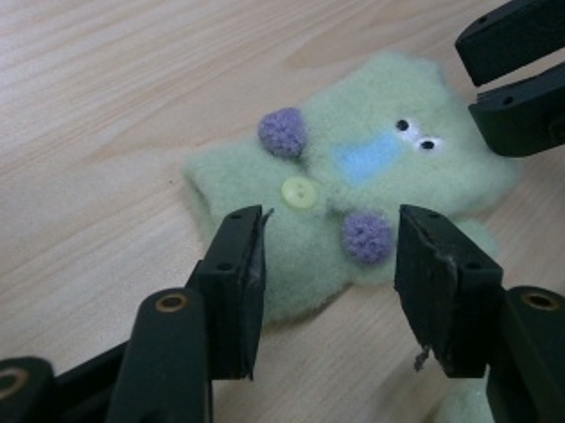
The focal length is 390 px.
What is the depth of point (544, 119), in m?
0.113
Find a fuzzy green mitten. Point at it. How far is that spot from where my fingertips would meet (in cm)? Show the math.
Where the fingertips would meet: at (336, 230), depth ≈ 11.2 cm
Fuzzy green mitten: at (343, 189), depth ≈ 11.8 cm
Ahead = object depth − fingertip depth = 11.8 − 11.2 = 0.6 cm
Right of the fingertips ≈ 0.3 cm
Down from the fingertips ≈ -1.2 cm
Straight-line distance = √(ahead² + right² + down²) = √(0.6² + 0.3² + (-1.2)²) = 1.4 cm
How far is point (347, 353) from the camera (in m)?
0.118
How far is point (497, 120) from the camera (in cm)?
11.6
